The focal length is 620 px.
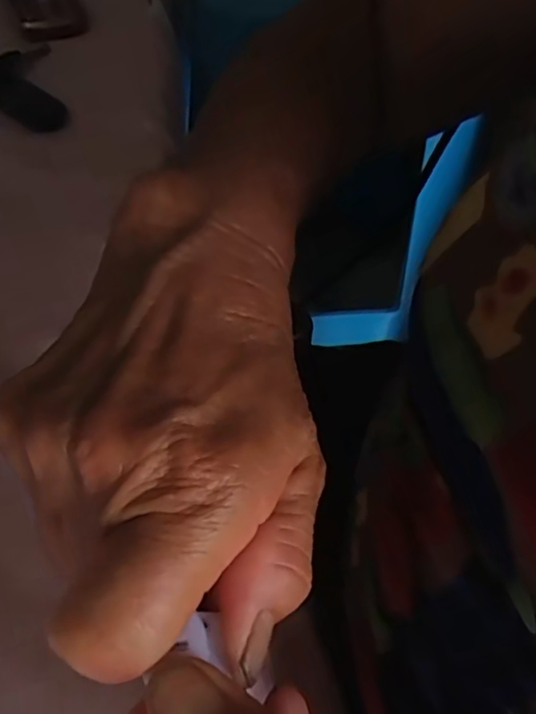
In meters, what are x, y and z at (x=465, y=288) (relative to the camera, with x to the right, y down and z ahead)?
(0.061, -0.019, 0.205)

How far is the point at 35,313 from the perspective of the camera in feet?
1.008

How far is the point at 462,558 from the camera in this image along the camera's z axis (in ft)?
0.627

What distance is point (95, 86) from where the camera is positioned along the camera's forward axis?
454mm

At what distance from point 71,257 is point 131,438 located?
0.233 m

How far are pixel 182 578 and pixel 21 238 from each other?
281mm

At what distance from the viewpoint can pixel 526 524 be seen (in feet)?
0.549

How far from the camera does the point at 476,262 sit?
20.6 cm

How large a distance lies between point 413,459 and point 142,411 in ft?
0.418

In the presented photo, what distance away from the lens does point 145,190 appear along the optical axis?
194mm

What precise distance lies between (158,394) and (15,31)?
1.475 ft

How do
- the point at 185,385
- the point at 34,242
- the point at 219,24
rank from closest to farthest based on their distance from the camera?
the point at 185,385, the point at 34,242, the point at 219,24

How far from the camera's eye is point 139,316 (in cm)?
16.2

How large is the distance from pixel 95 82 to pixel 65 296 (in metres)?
0.213

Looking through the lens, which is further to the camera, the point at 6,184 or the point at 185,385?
the point at 6,184

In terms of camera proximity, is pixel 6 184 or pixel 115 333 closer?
pixel 115 333

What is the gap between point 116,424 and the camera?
133mm

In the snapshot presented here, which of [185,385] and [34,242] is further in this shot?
[34,242]

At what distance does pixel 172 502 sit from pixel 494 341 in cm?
11.1

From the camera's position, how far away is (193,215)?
7.40 inches

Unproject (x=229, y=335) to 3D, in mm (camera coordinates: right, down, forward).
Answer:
(-11, -4, 166)

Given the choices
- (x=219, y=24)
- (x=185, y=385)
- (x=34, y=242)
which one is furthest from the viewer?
(x=219, y=24)

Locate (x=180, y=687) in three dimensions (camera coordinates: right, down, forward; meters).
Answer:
(-0.018, 0.069, 0.119)
